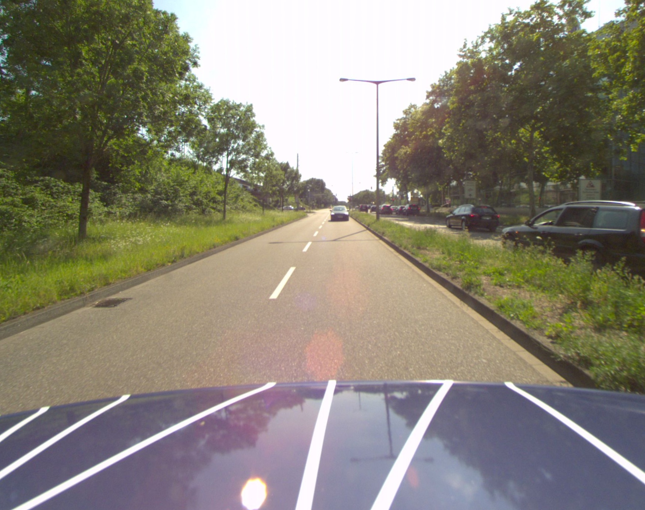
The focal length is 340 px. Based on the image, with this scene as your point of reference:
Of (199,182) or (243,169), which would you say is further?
(199,182)

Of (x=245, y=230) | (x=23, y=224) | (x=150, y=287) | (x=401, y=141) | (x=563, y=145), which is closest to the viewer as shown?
(x=150, y=287)

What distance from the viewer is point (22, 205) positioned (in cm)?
1310

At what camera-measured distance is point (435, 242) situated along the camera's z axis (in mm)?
10608

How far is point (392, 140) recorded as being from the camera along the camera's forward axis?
56.1 m

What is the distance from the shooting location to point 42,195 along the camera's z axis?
14.2 metres

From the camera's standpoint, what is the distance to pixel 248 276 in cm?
865

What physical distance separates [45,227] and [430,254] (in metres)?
12.8

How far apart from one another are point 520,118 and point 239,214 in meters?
24.0

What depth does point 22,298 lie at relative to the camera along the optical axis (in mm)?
5529

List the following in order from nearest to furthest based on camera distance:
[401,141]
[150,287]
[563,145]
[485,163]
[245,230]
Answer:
[150,287], [245,230], [563,145], [485,163], [401,141]

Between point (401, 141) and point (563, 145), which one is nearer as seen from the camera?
point (563, 145)

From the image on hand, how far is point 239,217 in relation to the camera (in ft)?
96.1

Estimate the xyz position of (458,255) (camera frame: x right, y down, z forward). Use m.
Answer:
(3.28, -0.02, 8.26)

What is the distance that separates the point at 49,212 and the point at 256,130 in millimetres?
13640

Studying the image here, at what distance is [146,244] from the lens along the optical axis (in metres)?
13.2

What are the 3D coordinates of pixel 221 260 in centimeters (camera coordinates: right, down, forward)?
(-327, 13, 1138)

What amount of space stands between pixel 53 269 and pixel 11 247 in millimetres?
4393

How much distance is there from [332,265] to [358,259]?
3.64 feet

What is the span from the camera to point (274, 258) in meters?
11.4

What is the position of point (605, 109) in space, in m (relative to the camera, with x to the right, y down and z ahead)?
(18.50, -9.46, 20.85)

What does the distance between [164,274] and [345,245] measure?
701 centimetres

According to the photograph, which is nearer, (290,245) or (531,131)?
(290,245)
